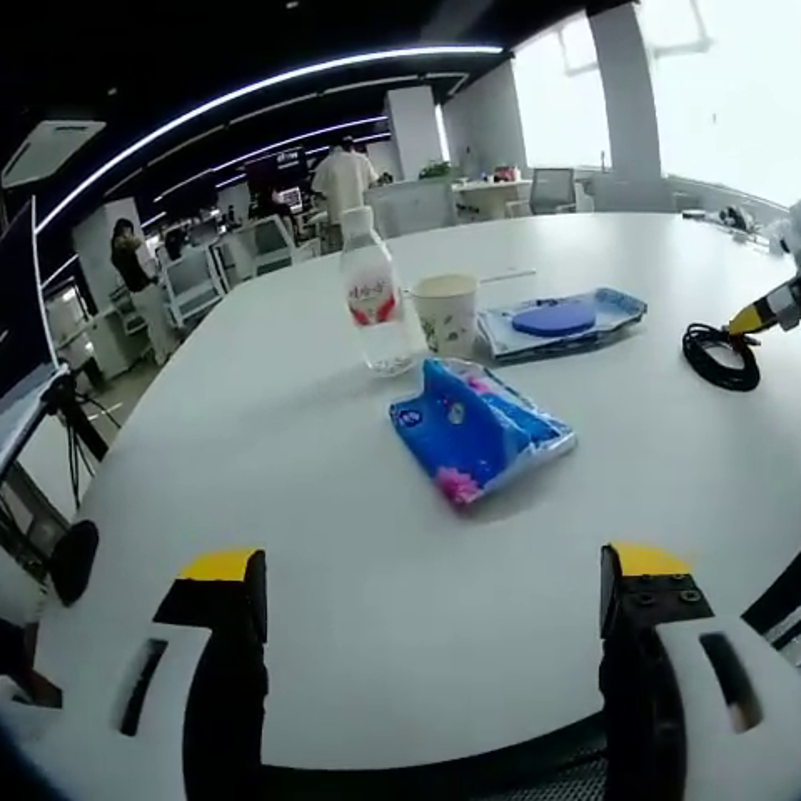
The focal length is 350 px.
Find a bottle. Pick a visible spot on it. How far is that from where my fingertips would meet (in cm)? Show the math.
Where the fingertips would meet: at (426, 533), depth ≈ 12.4 cm
Bottle: at (376, 301), depth ≈ 32.3 cm
Ahead = object depth − fingertip depth = 32.3 − 12.4 = 19.9 cm
Right of the fingertips ≈ -5.1 cm
Down from the fingertips ≈ -14.1 cm
Distance = √(ahead² + right² + down²) = √(19.9² + (-5.1)² + (-14.1)²) = 24.9 cm
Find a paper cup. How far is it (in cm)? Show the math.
Location: (446, 299)
Edge pixels: (418, 314), (475, 316)
Apparent size = √((475 − 418)² + (316 − 314)²) = 57 px
Physical size ≈ 5.7 cm
Distance = focal length × physical size ÷ apparent size = 350 × 5.7 ÷ 57 = 35.0 cm
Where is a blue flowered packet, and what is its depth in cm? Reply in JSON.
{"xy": [473, 433], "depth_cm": 26.5}
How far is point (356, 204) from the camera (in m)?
2.447
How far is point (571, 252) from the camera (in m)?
0.671
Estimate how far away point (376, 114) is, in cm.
462.6
